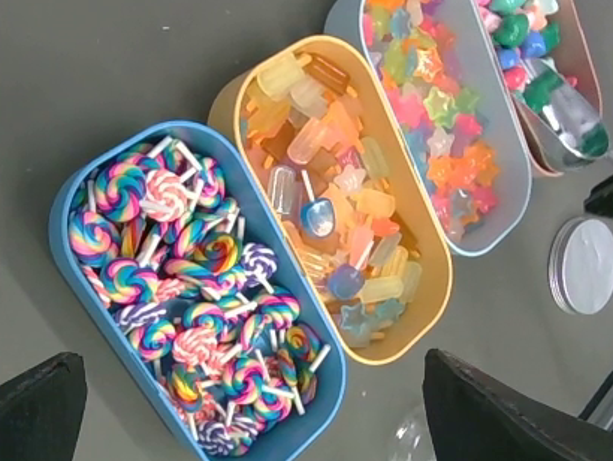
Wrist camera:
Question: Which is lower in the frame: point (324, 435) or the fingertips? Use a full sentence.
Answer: Point (324, 435) is lower in the frame.

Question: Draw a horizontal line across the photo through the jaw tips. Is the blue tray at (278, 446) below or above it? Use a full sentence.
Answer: In the photo, the blue tray at (278, 446) is below the jaw tips.

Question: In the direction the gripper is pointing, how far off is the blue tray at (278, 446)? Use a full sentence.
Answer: The blue tray at (278, 446) lies ahead of the gripper tips, along the gripper axis, by 6.6 centimeters.

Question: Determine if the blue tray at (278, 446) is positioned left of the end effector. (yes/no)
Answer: no

